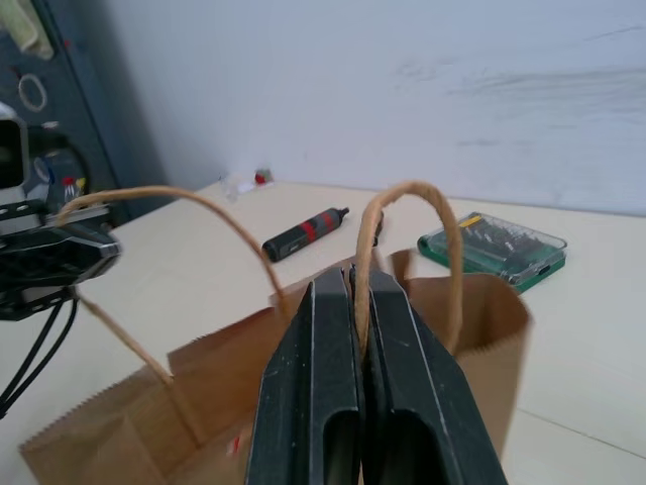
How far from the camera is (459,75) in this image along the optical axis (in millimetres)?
590

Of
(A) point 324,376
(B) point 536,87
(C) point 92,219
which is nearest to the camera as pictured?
(A) point 324,376

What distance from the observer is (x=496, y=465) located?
0.055 meters

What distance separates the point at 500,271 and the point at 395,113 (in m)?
0.368

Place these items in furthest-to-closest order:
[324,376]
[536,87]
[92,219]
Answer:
1. [536,87]
2. [92,219]
3. [324,376]

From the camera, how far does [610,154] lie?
0.510 meters

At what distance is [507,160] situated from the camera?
1.971 ft

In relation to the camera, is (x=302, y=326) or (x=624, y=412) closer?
(x=302, y=326)

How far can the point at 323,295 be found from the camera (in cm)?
7.6

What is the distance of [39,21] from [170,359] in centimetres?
111.5

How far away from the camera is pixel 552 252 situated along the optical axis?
0.443 metres

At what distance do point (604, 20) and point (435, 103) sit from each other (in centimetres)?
23.2

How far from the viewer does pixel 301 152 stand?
86.2 cm

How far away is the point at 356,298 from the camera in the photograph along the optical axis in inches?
2.94

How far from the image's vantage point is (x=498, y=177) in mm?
622

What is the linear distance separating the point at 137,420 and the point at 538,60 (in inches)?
23.42

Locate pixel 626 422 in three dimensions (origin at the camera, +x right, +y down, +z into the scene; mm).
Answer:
(208, 122, 266)

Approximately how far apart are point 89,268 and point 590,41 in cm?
57.6

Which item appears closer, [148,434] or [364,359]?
[364,359]

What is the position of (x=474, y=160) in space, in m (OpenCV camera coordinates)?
(0.251, -0.130, 0.633)

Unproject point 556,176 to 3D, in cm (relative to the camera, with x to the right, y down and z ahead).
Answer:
(34.2, -9.4, 56.4)

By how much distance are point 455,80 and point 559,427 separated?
494 mm
